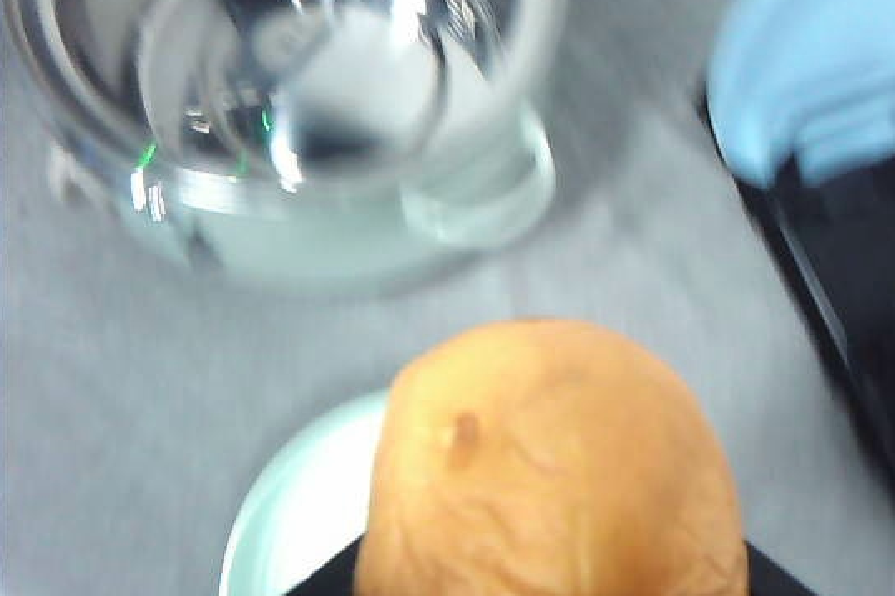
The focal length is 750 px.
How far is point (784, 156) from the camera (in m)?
0.44
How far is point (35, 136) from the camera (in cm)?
43.4
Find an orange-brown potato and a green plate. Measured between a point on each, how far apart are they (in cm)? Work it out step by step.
Orange-brown potato: at (553, 545), depth ~ 8.2 cm
Green plate: at (306, 518), depth ~ 39.9 cm
Offset across the image ~ 14.2 cm
Depth offset = 39.9 - 8.2 = 31.7 cm
Straight-line distance = sqrt(offset across the image**2 + depth offset**2) = sqrt(14.2**2 + 31.7**2) = 34.7 cm
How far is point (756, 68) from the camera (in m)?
0.39
